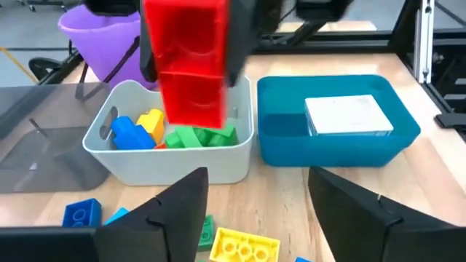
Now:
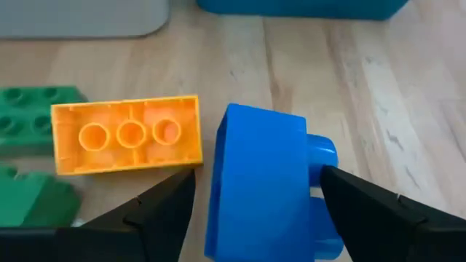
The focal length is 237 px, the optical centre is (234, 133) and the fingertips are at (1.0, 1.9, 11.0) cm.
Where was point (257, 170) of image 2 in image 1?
out of view
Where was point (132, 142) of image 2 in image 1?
[243, 254]
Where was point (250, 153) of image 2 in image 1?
out of view
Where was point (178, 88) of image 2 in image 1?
[255, 215]
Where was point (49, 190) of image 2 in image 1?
out of view
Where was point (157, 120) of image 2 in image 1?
[257, 249]
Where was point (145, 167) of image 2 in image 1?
out of view
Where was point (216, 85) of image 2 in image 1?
[276, 214]
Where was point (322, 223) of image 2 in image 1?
out of view
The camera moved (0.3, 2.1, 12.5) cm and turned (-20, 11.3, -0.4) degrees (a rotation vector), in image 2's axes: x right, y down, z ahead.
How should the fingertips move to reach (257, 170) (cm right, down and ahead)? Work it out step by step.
In image 1: out of view, so can't triangulate
Depth ~ 8.9 cm
Right of the camera = (x - centre x) * depth / focal length = (257 - 234) * 8.9 / 237 = 0.9 cm
Down from the camera = (y - centre y) * depth / focal length = (170 - 133) * 8.9 / 237 = 1.4 cm
From the fingertips = (right, down, depth) - fingertips = (0.9, 1.4, 8.9) - (1.0, 1.9, 11.0) = (-0.1, -0.5, -2.1) cm
Between the fingers? maybe
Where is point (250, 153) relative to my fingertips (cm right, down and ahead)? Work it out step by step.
In image 1: out of view, so can't triangulate
Depth ~ 9.1 cm
Right of the camera = (x - centre x) * depth / focal length = (250 - 234) * 9.1 / 237 = 0.6 cm
Down from the camera = (y - centre y) * depth / focal length = (153 - 133) * 9.1 / 237 = 0.8 cm
From the fingertips = (right, down, depth) - fingertips = (0.6, 0.8, 9.1) - (1.0, 1.9, 11.0) = (-0.4, -1.1, -1.9) cm
Between the fingers? maybe
